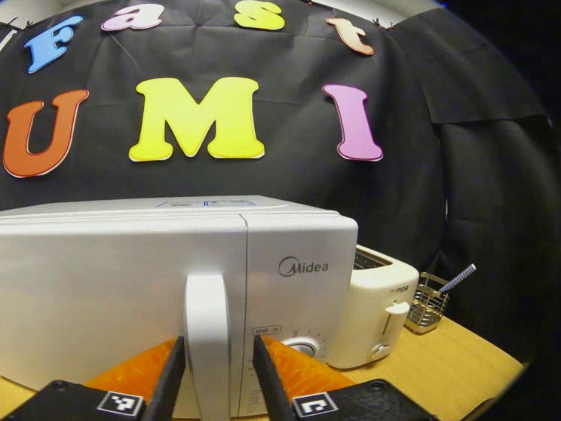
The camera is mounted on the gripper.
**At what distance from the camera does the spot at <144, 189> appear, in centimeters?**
approx. 52.2 cm

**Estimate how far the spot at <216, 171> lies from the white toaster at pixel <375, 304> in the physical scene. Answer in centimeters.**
approx. 49.8 cm

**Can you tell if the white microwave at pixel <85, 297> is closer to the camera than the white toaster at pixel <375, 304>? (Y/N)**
Y

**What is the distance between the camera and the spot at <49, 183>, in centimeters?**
approx. 40.5 cm

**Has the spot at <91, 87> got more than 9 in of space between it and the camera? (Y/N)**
Y

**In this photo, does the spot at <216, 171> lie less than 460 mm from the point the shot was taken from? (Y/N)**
N

